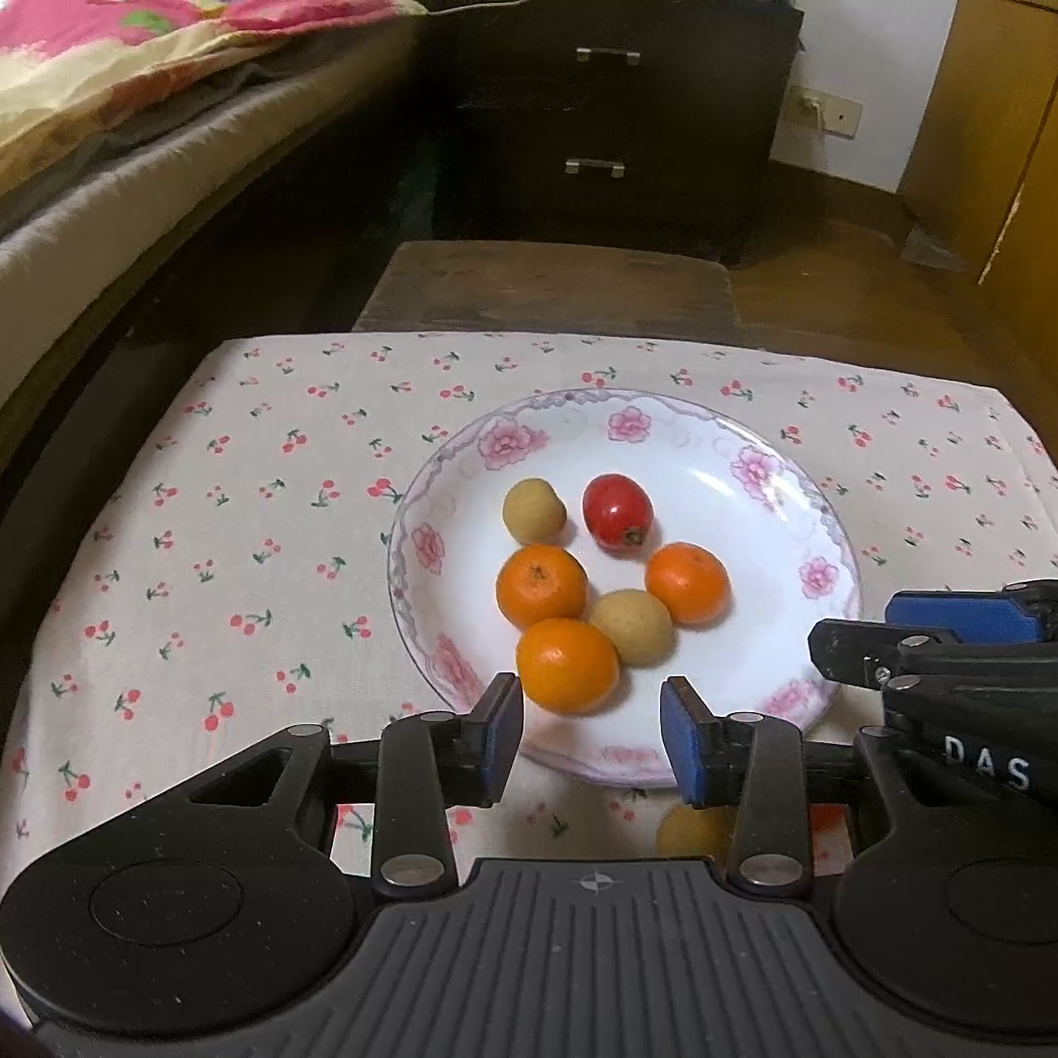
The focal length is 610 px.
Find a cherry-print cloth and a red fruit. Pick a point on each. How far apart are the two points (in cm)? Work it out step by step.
Cherry-print cloth: pixel (271, 505), depth ≈ 26.6 cm
Red fruit: pixel (617, 512), depth ≈ 24.7 cm
Difference in the image plane ≈ 16.7 cm
Depth difference = 26.6 − 24.7 = 1.9 cm
Straight-line distance = √(difference in the image plane² + depth difference²) = √(16.7² + 1.9²) = 16.8 cm
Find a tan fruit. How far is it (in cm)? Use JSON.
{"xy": [692, 829], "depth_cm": 18.1}
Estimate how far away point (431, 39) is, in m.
0.647
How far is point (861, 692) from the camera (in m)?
0.238
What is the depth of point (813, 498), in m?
0.260
